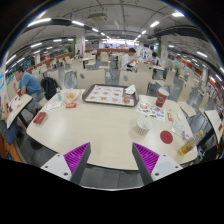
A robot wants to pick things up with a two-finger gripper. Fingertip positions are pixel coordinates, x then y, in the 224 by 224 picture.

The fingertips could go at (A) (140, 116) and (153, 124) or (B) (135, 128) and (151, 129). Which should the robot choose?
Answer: B

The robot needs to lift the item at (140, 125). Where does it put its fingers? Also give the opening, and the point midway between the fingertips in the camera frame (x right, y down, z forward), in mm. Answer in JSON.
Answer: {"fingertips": [[135, 123], [150, 130]], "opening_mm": 90, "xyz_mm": [157, 81, 428]}

